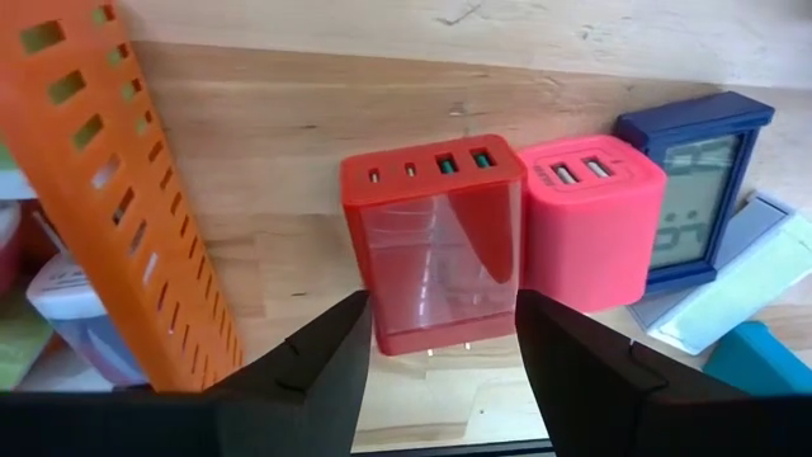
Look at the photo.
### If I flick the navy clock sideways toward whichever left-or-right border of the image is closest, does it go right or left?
right

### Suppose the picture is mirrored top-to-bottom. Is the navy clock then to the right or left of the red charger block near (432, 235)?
right

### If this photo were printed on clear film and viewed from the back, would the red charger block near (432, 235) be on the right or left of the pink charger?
right

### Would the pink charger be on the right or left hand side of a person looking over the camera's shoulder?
right

